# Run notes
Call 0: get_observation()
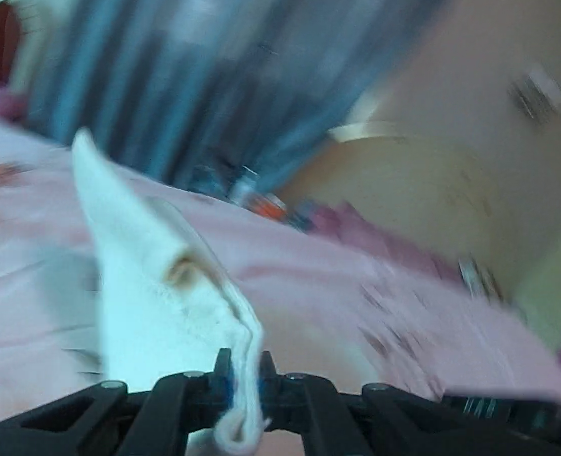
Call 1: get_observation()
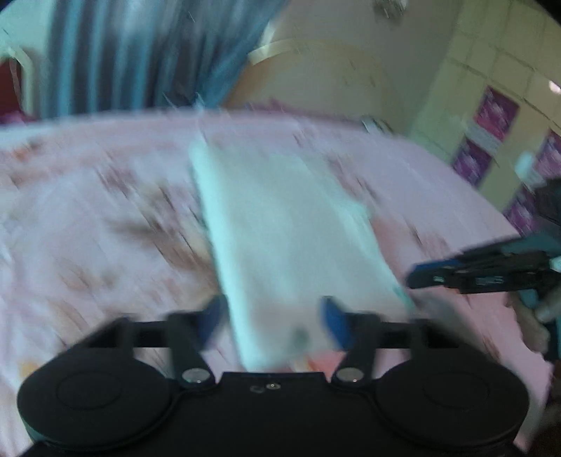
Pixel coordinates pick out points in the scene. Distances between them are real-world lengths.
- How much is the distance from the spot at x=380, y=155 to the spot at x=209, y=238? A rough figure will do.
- Roughly 0.6 metres.
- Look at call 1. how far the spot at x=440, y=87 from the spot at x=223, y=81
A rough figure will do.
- Around 2.3 metres.
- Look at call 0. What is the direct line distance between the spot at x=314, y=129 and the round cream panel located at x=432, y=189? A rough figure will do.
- Estimated: 0.8 metres.
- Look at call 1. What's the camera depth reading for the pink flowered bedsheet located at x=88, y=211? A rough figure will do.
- About 0.2 metres from the camera.
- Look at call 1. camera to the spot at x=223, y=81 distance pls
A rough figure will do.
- I'd say 1.4 metres.
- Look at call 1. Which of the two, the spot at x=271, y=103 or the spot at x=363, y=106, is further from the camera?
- My answer is the spot at x=363, y=106.
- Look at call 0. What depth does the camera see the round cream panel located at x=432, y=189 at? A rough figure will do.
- The camera is 1.9 metres from the round cream panel located at x=432, y=189.
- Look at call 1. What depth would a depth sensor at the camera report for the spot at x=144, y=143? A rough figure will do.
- 0.4 metres.
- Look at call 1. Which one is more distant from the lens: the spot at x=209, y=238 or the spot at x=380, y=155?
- The spot at x=380, y=155, I'd say.
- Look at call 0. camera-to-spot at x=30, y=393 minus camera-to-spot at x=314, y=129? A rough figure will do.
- My estimate is -1.4 metres.
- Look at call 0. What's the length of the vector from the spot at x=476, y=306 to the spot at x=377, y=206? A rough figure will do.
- roughly 1.2 metres
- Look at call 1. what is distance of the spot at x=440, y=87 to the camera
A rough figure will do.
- 2.0 metres, roughly.
